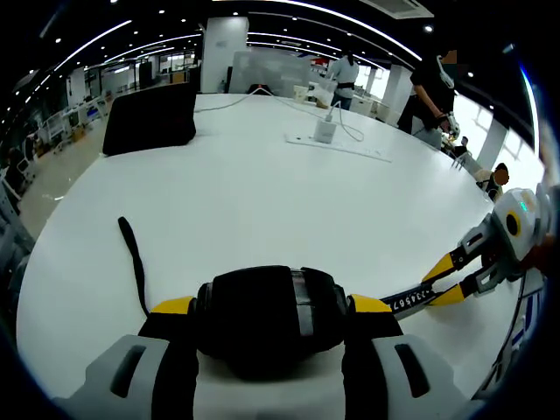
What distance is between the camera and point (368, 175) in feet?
1.127

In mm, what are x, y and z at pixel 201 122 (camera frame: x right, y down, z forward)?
(-202, -248, 436)

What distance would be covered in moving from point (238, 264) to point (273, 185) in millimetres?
135

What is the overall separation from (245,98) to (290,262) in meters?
0.815

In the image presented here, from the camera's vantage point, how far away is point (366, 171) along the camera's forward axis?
0.353 metres

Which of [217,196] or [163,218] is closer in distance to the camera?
[163,218]

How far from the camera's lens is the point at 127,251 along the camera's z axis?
155 millimetres

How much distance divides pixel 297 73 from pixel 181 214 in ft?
3.584

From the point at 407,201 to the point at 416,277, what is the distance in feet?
0.601

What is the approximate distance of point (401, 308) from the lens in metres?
0.139

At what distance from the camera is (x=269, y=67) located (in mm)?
831

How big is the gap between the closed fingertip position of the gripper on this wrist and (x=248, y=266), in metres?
0.065

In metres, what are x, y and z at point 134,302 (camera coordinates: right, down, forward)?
(-0.132, 0.084, 0.121)

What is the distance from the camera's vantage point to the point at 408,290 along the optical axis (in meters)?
0.154

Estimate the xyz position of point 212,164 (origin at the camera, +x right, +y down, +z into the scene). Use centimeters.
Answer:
(-10.5, -8.1, 28.9)

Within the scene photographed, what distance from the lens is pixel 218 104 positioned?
0.608 metres

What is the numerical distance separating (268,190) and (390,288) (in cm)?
20.6

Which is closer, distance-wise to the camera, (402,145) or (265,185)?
(265,185)

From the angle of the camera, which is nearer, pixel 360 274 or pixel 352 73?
pixel 360 274

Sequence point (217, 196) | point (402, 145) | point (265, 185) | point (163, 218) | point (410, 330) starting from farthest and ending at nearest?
point (402, 145)
point (265, 185)
point (217, 196)
point (163, 218)
point (410, 330)

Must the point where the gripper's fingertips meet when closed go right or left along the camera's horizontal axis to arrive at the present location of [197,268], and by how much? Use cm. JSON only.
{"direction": "left", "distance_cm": 7.9}

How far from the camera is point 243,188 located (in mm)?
255

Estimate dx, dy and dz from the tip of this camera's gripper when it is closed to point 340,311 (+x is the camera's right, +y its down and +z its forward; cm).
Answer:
(2.9, -1.1, -3.8)

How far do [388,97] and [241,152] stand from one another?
6.287 metres

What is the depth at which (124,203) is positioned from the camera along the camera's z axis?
20.2 cm

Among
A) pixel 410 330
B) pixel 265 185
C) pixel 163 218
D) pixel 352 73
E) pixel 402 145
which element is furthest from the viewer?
pixel 352 73

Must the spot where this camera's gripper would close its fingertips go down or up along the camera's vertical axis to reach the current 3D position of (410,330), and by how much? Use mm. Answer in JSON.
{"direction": "down", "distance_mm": 70}
